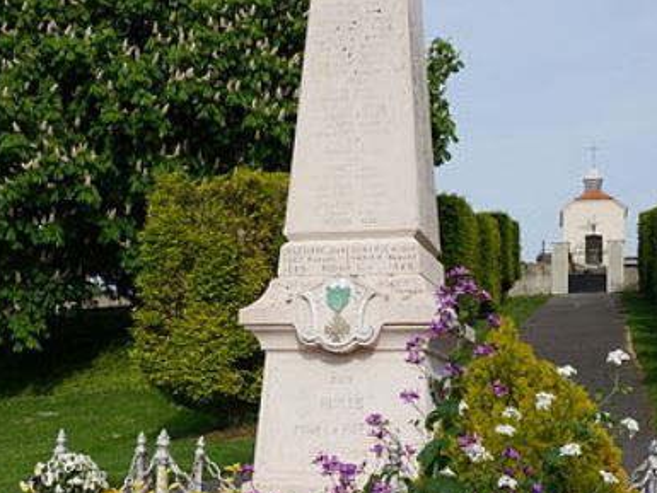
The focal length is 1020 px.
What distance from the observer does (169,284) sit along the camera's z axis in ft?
51.0

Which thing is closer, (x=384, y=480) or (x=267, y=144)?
(x=384, y=480)

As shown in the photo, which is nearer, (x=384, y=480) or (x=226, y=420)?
(x=384, y=480)

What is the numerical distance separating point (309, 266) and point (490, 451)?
269 centimetres

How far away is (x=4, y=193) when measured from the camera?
17.8 m

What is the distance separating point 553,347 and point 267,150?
931 centimetres

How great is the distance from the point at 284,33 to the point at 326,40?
1161cm

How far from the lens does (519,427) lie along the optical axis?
4344 millimetres

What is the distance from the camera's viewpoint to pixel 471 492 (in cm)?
398

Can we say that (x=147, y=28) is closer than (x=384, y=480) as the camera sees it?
No

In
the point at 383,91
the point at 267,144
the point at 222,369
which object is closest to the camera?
the point at 383,91

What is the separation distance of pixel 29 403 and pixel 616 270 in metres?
34.9

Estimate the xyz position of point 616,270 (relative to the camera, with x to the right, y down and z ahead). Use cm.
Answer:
(1356, 123, 4939)

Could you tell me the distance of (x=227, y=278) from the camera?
15.4 meters

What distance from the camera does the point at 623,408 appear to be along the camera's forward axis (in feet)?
51.3

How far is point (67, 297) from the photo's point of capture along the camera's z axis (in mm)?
20484

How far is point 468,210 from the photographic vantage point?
28.5m

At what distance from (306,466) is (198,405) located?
9320mm

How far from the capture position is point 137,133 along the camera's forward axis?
18522 millimetres

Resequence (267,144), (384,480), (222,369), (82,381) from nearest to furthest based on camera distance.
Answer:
(384,480) < (222,369) < (267,144) < (82,381)

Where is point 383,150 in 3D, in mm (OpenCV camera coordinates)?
(348, -616, 6837)

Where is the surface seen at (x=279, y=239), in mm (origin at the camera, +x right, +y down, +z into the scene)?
(-787, -89, 15906)

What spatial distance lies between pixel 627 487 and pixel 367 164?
3055mm
